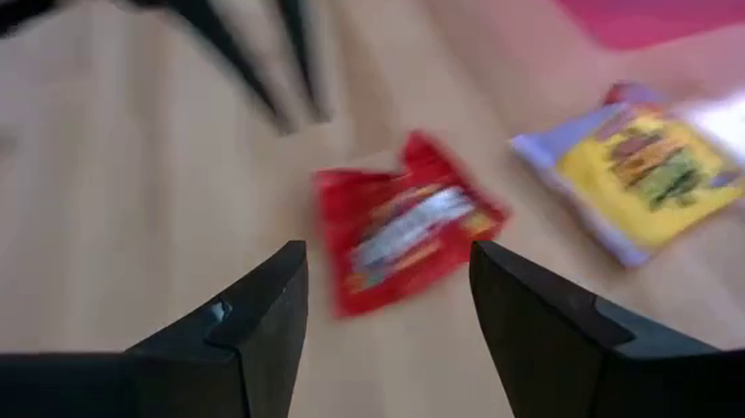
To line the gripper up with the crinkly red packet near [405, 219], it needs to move 0.4 inches to the right.
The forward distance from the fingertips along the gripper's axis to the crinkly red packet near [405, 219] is 3.3 inches.
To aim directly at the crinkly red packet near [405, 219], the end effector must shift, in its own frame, down.
